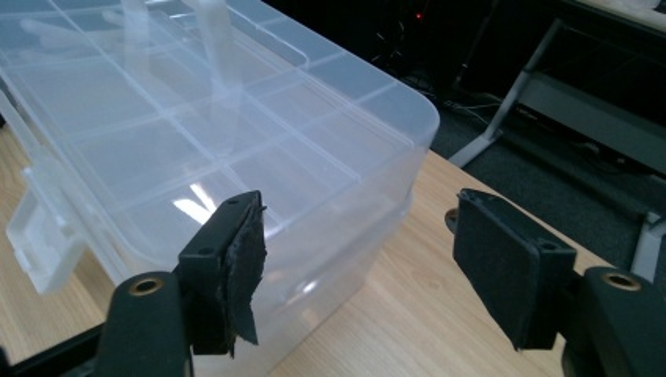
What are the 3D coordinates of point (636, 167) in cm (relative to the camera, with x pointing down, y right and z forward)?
(-10.0, 145.0, 161.3)

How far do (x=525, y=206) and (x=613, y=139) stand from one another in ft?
1.350

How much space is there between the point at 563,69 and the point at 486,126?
405 millimetres

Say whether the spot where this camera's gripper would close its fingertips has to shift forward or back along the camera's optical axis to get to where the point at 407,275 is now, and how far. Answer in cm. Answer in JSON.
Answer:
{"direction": "forward", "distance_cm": 21.7}

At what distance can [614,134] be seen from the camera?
51.60 inches

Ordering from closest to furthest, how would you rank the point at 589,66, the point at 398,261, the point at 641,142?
1. the point at 398,261
2. the point at 641,142
3. the point at 589,66

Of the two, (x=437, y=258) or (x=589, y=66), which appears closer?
(x=437, y=258)

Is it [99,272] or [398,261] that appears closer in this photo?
[99,272]

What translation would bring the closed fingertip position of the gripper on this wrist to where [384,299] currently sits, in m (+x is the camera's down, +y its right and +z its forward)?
(0.094, 0.038, 0.196)

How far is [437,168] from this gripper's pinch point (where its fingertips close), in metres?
0.362

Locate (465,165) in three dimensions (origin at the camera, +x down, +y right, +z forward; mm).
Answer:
(-100, 591, 1512)

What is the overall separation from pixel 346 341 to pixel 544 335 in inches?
9.03

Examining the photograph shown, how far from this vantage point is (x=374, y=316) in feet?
0.970

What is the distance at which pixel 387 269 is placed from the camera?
13.04 inches

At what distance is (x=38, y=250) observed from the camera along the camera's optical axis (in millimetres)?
235

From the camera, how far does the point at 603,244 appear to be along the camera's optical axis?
1.314m

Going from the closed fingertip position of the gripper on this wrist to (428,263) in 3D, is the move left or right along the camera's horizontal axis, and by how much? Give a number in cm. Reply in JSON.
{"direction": "right", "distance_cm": 8.8}

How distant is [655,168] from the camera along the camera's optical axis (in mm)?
1277

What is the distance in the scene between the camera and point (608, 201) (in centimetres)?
149.6

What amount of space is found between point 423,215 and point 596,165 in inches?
68.92

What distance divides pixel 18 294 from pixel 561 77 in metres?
1.828

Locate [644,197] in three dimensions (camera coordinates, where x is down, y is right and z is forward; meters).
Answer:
(0.041, 1.433, 1.555)

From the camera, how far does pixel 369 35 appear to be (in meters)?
1.534

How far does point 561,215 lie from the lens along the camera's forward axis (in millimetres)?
1389

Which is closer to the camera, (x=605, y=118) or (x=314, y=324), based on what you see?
(x=314, y=324)

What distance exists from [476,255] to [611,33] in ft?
3.330

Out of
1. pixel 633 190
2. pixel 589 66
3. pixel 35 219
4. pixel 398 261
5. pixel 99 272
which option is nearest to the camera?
pixel 35 219
